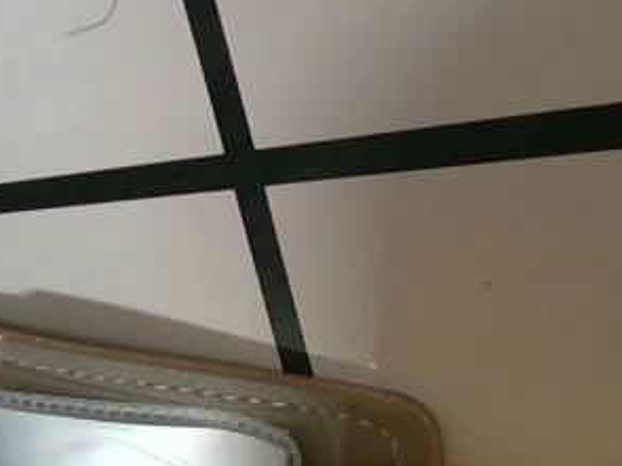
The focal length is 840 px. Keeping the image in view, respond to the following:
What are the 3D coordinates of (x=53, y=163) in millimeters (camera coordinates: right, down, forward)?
(-31, -8, 102)

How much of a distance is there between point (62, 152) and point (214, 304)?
0.085 feet

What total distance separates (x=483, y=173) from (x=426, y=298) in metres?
0.01

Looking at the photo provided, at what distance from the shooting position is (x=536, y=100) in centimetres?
7.1

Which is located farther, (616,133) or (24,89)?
(24,89)

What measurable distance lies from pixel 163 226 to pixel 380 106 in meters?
0.03

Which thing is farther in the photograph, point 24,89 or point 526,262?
point 24,89

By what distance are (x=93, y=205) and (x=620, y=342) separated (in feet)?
0.20

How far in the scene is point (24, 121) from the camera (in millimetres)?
101

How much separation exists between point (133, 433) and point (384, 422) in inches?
1.30

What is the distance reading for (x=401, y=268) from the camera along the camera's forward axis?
0.274 ft

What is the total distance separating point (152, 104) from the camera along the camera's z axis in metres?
0.09

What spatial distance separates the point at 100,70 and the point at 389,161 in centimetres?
3.5

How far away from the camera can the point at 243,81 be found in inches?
3.32

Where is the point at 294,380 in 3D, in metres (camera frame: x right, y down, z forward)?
(-0.002, 0.017, 0.095)

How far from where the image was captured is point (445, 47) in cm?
7.3

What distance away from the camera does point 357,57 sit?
0.08m

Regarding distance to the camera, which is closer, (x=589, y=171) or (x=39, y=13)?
(x=589, y=171)

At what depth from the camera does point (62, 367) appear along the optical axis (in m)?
0.11

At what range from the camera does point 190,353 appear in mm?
102

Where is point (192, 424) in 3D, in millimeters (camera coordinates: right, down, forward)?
(-14, 23, 100)
